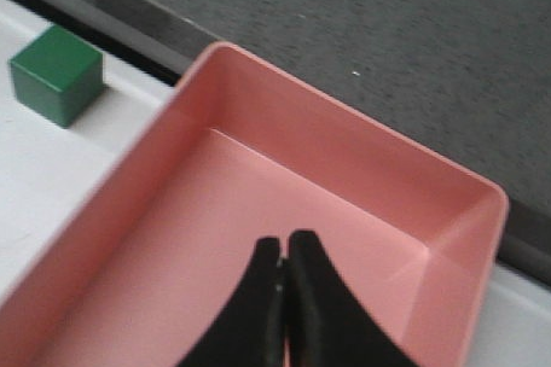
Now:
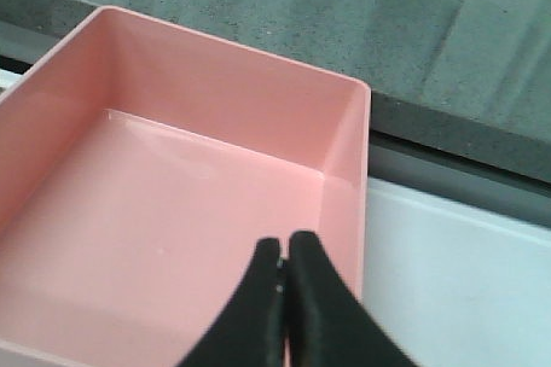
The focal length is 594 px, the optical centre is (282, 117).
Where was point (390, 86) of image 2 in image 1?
[538, 188]
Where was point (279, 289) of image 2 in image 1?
on the gripper
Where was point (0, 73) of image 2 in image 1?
[106, 64]
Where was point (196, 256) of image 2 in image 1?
hidden
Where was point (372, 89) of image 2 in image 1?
[513, 194]
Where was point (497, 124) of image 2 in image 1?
out of view
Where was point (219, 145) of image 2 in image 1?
[322, 194]
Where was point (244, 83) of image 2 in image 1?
[360, 152]
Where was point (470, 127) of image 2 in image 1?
out of view
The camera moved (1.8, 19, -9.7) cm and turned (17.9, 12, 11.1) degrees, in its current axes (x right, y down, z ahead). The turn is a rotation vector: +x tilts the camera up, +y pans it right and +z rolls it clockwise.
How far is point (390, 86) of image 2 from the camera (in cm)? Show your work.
In image 1: (538, 188)
Lens distortion: small
With the camera's turn undone = (538, 188) rotated by (-17.9, -12, -11.1) degrees = (441, 336)
Shift in y = 336 − 86 = 250 px
Pixels from centre = 336 − 117 = 219 px
Depth = (focal length × move down − pixels from centre × move ahead) / shift = (594 × 19 − 219 × (-9.7)) / 250 = (11286 − (-2124.3)) / 250 = 13410.3 / 250 = 53.6 cm
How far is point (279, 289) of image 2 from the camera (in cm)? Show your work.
In image 1: it moves with the camera, so can't triangulate
Depth ≈ 9.0 cm
